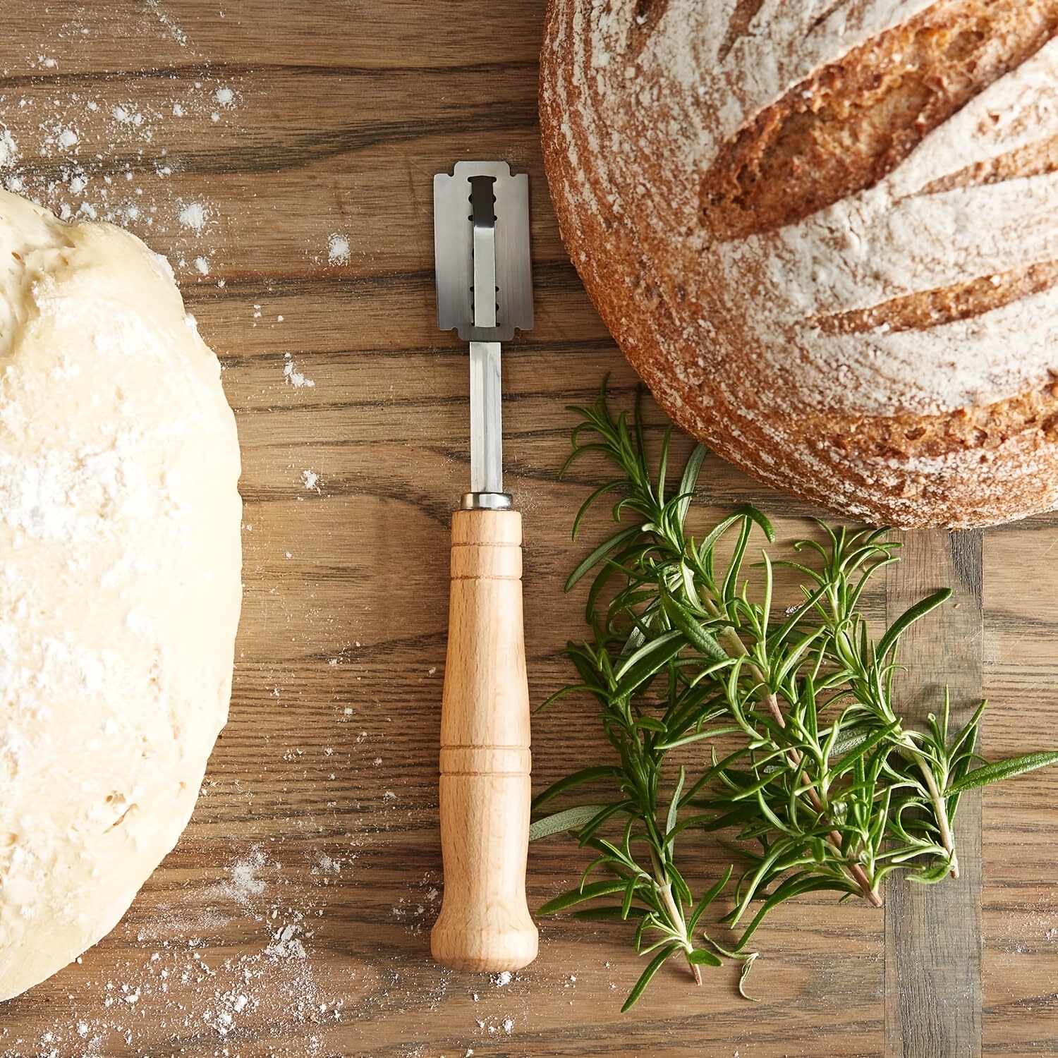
(1) How much jaw opening does the metal shaft require?
Solution: Somewhere near 0.7 cm.
